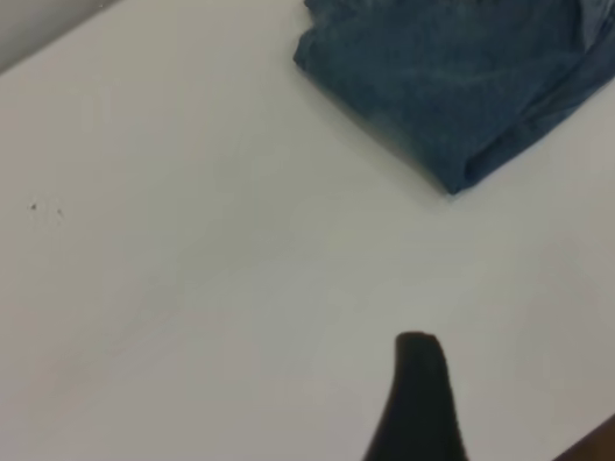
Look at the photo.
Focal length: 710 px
The pants located at (467,61) from point (256,460), distance? Report lengths in inches. A rough figure will do.
14 inches
Depth to the pants located at (467,61), please. Report lengths in inches. A rough figure will do.
23 inches
Please determine how far apart point (278,44) and point (418,181) are. Report lengths in inches. A rough figure will do.
7 inches
Which is at less depth: point (256,460) or point (330,103)?
Point (256,460)
camera to point (418,181) distance pls
Report lengths in inches. A rough figure will do.
24 inches
distance camera point (579,224)
Report lengths in inches. A rough figure will do.
23 inches
